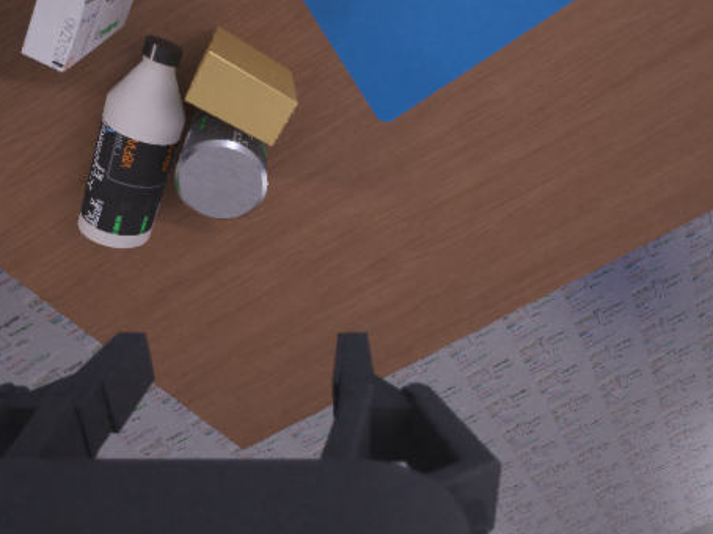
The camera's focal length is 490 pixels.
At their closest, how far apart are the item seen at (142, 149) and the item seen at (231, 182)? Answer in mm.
5

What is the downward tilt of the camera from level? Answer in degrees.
52

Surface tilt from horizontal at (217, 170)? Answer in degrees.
0

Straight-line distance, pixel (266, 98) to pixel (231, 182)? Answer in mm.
75

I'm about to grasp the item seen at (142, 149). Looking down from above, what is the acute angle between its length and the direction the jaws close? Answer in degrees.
63

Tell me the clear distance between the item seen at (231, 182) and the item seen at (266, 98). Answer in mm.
9

